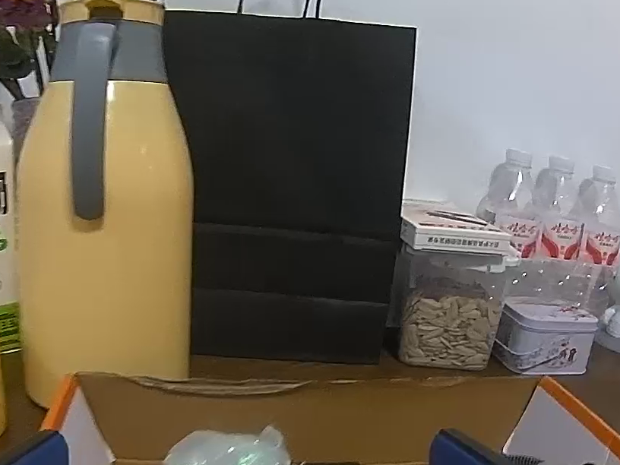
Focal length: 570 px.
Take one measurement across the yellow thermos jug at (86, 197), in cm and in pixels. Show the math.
Actual span ≈ 13.1 cm
Edges: (17, 197), (192, 197)
Apparent span = 192 - 17 = 175 px
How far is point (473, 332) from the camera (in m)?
0.54
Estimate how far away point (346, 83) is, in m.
0.49
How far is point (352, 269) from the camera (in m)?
0.53
